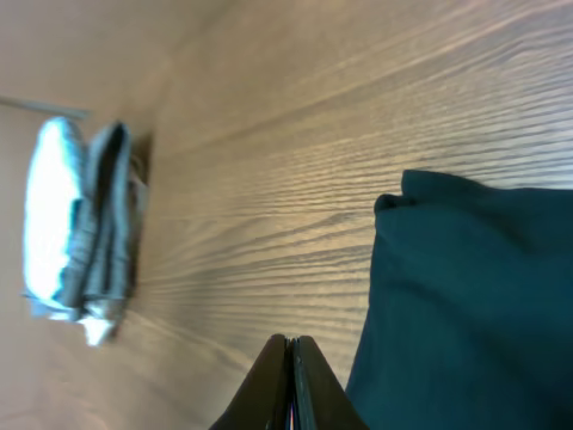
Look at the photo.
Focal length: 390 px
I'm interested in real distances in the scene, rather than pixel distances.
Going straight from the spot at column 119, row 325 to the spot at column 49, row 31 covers 414 millimeters.
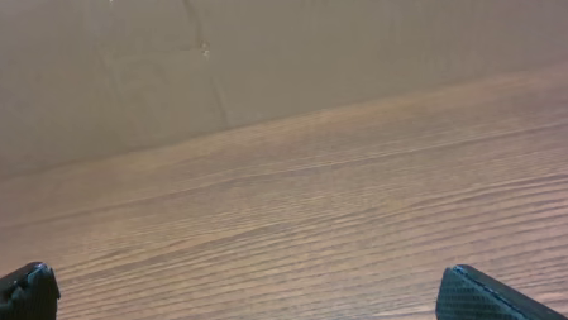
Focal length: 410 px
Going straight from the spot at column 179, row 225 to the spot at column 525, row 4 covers 530 millimeters.
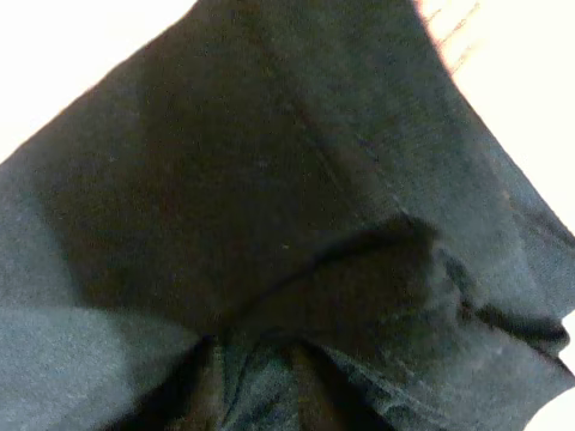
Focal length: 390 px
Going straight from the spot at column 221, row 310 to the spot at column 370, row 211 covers 48 millimeters.
